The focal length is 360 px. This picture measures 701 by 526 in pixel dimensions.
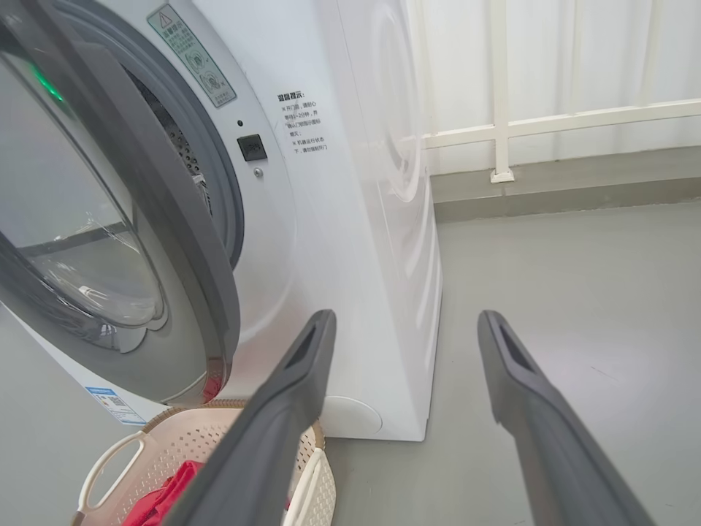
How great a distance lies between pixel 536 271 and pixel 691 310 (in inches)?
12.65

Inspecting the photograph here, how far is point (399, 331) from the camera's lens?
41.3 cm

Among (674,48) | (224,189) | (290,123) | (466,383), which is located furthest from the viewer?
(674,48)

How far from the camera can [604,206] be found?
1001mm

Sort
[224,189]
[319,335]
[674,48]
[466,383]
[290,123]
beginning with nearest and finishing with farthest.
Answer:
[319,335] < [290,123] < [224,189] < [466,383] < [674,48]

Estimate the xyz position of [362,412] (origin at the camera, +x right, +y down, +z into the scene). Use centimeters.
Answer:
(1.5, 21.4, 50.1)

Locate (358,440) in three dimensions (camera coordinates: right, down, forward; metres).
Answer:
(0.010, 0.291, 0.571)

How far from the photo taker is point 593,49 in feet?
3.257

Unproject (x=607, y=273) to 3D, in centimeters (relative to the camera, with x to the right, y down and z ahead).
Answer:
(59.3, 2.2, 76.5)

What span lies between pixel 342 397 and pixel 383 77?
407 mm

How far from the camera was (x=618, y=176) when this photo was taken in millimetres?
1004

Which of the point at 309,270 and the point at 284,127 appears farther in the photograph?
the point at 309,270

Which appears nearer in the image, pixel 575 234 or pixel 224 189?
pixel 224 189

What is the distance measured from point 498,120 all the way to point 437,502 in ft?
3.508

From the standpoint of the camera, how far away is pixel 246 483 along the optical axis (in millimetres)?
58

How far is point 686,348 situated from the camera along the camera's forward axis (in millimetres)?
543

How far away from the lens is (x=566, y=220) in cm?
100.8

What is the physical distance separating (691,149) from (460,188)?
2.501 feet

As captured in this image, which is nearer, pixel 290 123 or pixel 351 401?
pixel 290 123

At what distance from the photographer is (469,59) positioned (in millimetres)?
1111

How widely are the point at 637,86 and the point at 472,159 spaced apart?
52.9 cm

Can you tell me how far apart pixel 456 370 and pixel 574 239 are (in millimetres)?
561

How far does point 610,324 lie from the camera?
0.640 m
